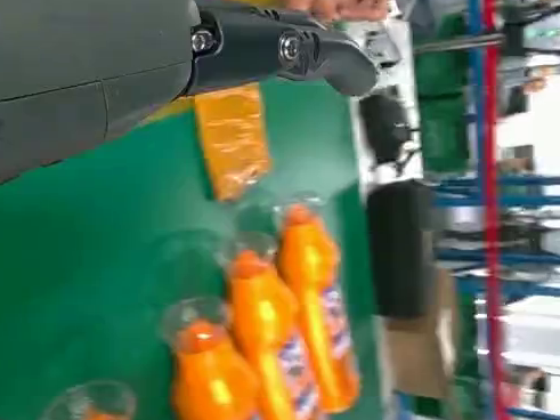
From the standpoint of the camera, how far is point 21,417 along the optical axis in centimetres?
30.6

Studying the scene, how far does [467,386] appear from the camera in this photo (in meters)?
2.433

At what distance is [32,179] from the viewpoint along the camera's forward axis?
1.029 ft

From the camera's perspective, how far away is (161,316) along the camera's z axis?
0.423 m
